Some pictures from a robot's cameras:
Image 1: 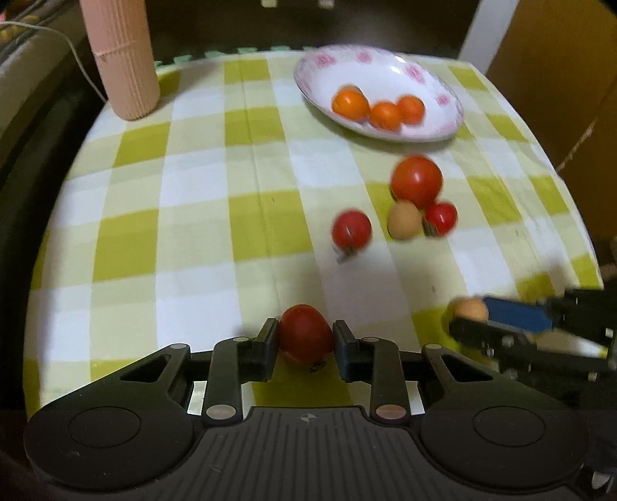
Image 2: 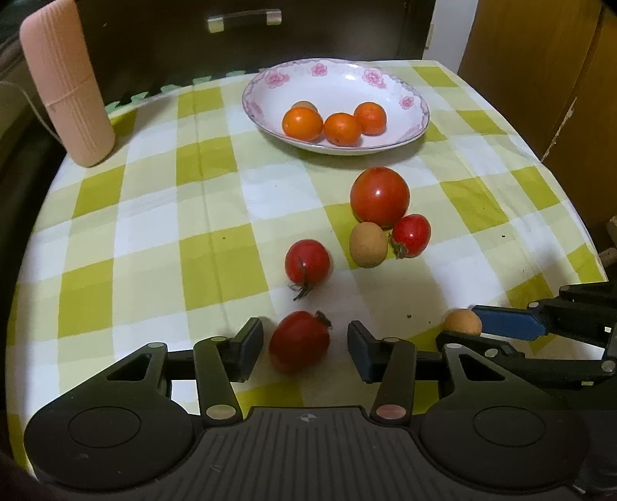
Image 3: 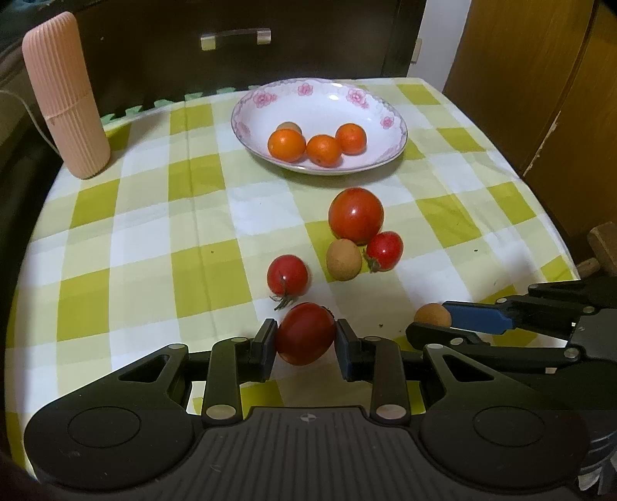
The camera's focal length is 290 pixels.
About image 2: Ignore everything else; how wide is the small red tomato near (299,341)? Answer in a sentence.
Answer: The small red tomato near (299,341) is approximately 3.1 centimetres in width.
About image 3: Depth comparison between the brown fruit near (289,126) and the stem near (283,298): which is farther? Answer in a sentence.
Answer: As for the brown fruit near (289,126) and the stem near (283,298), the farther away is the brown fruit.
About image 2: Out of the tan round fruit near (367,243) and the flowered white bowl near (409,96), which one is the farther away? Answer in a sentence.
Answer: From the camera's viewpoint, the farther of the tan round fruit near (367,243) and the flowered white bowl near (409,96) is the flowered white bowl.
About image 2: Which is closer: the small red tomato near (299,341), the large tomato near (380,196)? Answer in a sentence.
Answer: In the comparison between the small red tomato near (299,341) and the large tomato near (380,196), the closer to the camera is the small red tomato.
